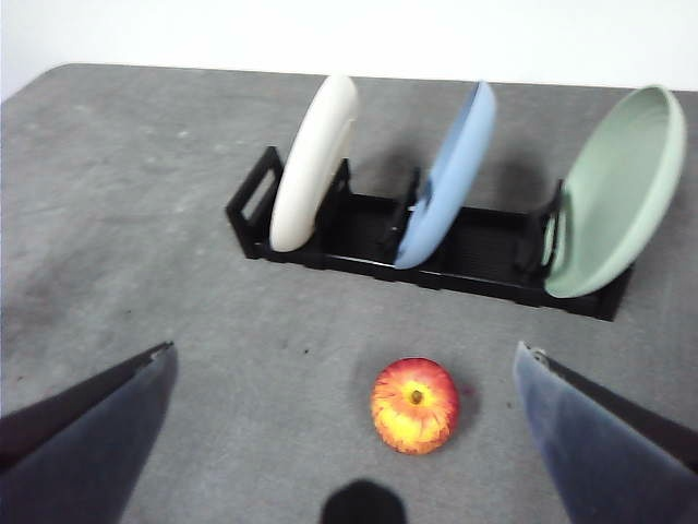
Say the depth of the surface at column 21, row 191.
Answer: Around 729mm.
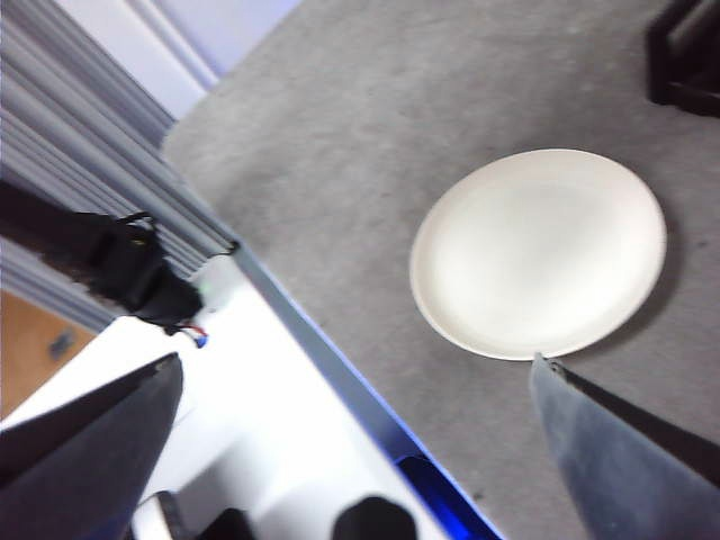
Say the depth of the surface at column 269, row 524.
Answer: Around 429mm.
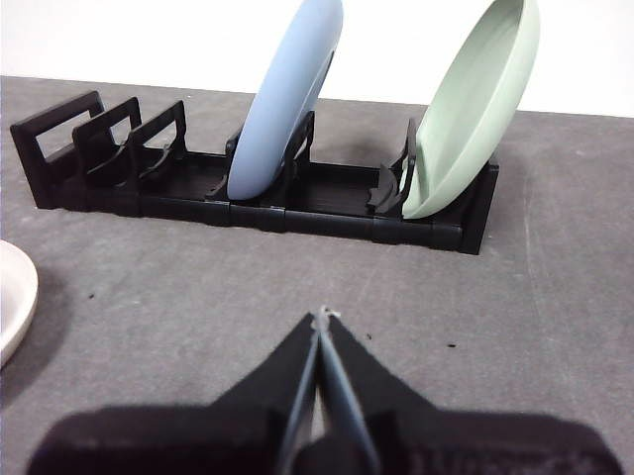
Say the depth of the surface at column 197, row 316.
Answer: Around 303mm.
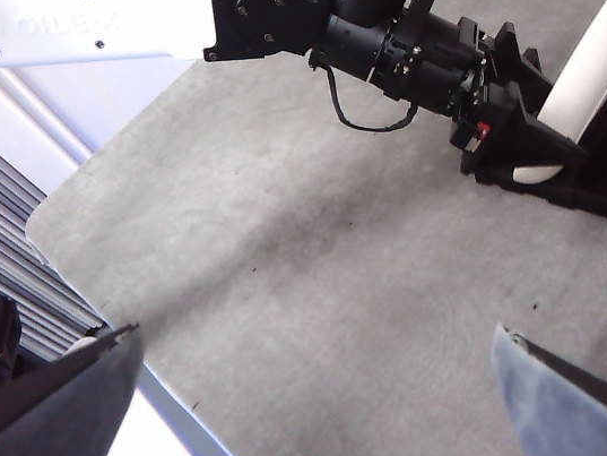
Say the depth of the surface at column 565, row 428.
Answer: Around 99mm.
